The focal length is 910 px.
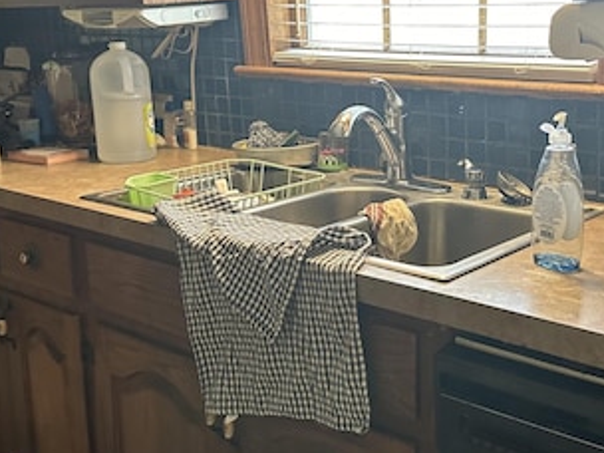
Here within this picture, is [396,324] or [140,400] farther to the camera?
[140,400]

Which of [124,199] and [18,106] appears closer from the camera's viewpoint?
[124,199]

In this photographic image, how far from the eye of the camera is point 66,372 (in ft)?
6.63

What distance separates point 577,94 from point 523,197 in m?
0.22

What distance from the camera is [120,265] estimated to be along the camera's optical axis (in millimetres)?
1806

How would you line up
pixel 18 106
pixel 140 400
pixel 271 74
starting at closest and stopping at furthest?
1. pixel 140 400
2. pixel 271 74
3. pixel 18 106

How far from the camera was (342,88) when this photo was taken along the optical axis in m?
2.14

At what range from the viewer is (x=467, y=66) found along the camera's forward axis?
6.21 feet

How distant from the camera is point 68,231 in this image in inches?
75.5

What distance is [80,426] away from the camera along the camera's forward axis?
2.04 meters

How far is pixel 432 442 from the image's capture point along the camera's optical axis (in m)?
1.33

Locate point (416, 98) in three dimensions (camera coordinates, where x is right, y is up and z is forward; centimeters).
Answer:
(25, 28, 199)

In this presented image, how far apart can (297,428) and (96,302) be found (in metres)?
0.58

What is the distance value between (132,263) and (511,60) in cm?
86

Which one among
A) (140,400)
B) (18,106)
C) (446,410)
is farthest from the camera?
(18,106)

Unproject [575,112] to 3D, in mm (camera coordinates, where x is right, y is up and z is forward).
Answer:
(528, 221, 1725)

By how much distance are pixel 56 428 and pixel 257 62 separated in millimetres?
996

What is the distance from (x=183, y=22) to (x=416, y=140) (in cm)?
65

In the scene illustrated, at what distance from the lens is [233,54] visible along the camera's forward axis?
2.36m

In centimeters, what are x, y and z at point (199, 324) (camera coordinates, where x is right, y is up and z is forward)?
(-17, -17, 157)

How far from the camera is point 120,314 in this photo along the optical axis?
1.84 m

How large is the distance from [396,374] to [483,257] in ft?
0.75

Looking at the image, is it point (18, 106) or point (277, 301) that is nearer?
point (277, 301)
